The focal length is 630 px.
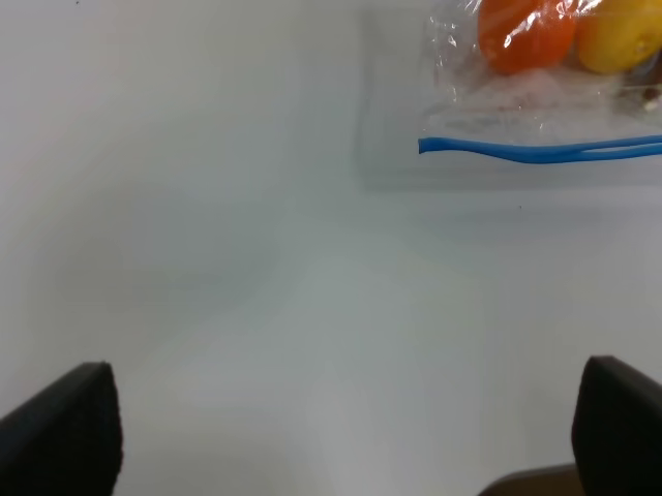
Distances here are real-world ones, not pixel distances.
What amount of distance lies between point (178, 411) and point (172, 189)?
0.614ft

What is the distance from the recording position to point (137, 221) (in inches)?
19.33

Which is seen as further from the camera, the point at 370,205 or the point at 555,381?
the point at 370,205

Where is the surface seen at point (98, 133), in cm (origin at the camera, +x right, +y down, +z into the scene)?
(-19.8, -9.5, 54.4)

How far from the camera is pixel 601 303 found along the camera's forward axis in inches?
17.20

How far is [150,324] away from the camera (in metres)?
0.439

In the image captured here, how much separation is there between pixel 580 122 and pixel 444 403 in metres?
0.280

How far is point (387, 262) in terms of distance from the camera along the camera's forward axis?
0.463 metres

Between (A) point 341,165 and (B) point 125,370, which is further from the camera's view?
(A) point 341,165

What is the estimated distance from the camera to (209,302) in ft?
1.470

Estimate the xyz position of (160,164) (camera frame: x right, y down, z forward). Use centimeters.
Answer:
(-14.0, -6.6, 52.3)

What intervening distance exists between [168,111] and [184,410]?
0.277m

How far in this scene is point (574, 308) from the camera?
17.12 inches

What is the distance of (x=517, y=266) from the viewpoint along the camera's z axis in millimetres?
457

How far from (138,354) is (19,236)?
0.489 ft

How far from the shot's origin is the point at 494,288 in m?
0.447

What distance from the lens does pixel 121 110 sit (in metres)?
0.559

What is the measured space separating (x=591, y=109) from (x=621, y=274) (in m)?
0.163

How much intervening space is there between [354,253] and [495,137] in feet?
0.540

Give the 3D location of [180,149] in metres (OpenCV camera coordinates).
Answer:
(-0.126, -0.080, 0.532)
